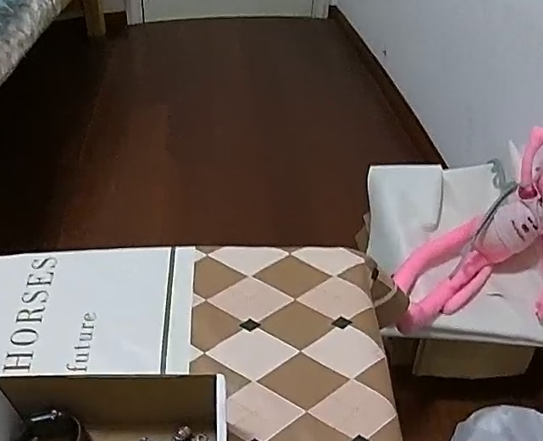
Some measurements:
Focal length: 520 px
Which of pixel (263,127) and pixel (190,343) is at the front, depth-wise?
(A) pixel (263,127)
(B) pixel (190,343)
B
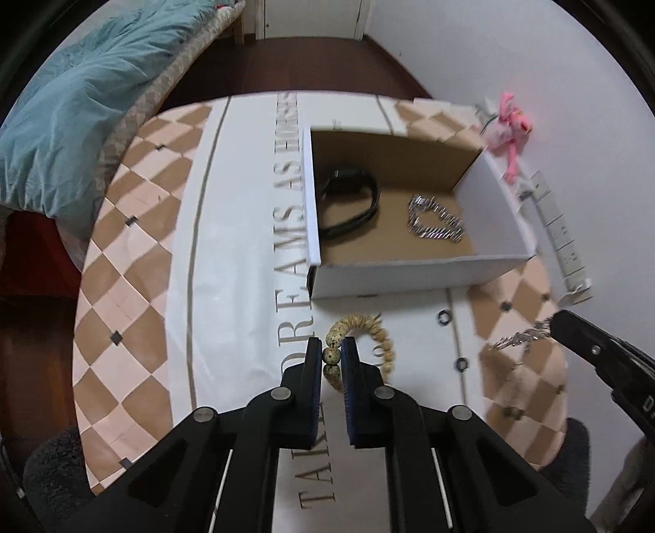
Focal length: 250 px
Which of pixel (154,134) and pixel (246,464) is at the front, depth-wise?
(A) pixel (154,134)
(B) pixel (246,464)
B
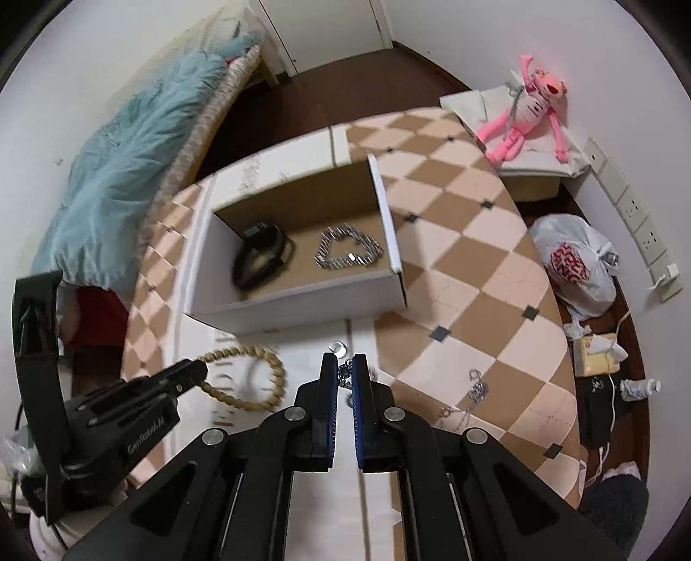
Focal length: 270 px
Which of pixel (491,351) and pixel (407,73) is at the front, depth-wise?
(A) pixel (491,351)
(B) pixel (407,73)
A
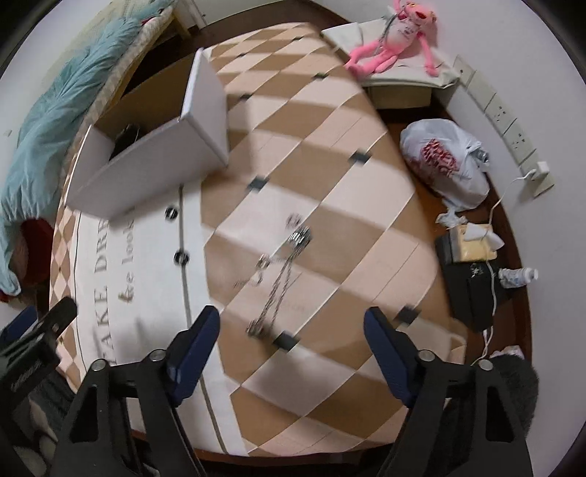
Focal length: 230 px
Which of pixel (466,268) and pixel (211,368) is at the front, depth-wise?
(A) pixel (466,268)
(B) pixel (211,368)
B
